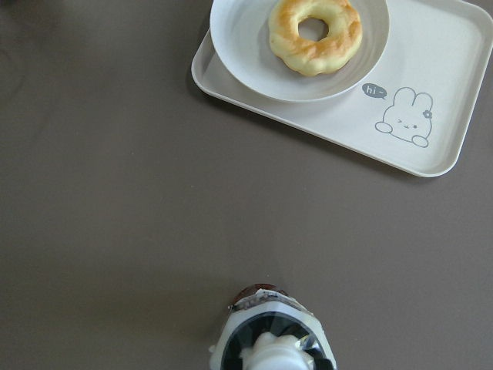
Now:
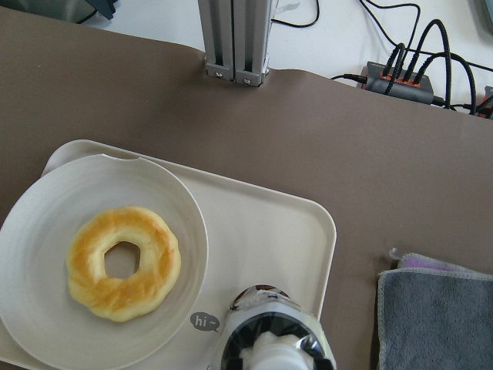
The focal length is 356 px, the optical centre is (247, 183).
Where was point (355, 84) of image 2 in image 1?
out of view
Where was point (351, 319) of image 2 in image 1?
out of view
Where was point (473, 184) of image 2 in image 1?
out of view
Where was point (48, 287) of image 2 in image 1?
[244, 50]
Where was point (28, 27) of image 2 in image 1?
out of view
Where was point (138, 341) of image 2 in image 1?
[321, 94]
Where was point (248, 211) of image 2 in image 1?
[415, 13]
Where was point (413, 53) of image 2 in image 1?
out of view
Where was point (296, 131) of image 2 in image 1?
out of view
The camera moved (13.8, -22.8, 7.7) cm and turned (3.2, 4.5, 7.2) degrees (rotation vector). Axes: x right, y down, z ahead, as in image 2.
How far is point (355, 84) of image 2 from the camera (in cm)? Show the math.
Same point in image 1: out of view, so can't triangulate
Depth: about 52.2 cm
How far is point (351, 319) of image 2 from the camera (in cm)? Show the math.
Same point in image 1: out of view, so can't triangulate
Depth: about 34.3 cm
